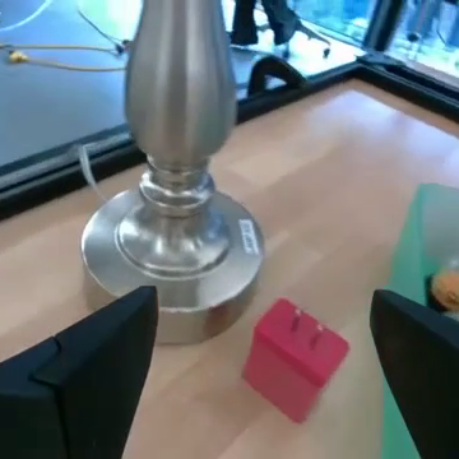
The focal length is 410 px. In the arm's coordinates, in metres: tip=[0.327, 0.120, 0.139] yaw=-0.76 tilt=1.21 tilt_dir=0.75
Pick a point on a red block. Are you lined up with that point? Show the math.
Red block: at (298, 351)
Going straight down, the gripper lands: below the picture
Offset right in the picture ≈ 0.043 m
Offset up in the picture ≈ 0.049 m
Picture right, in the arm's axes = (cos(yaw), sin(yaw)) = (cos(-0.76), sin(-0.76)) = (0.725, -0.689)
Picture up, in the arm's axes = (-sin(yaw), cos(yaw)) = (0.689, 0.725)
Move = offset right × picture right + offset up × picture up = 0.043 × (0.725, -0.689) + 0.049 × (0.689, 0.725) = (0.065, 0.006) m
New position = tip + move = (0.327, 0.120) + (0.065, 0.006) = (0.392, 0.126) m
Length of the move = √(0.065² + 0.006²) = 0.065 m
Lined up (within 0.02 m)? 0.065 ≥ 0.02, so no
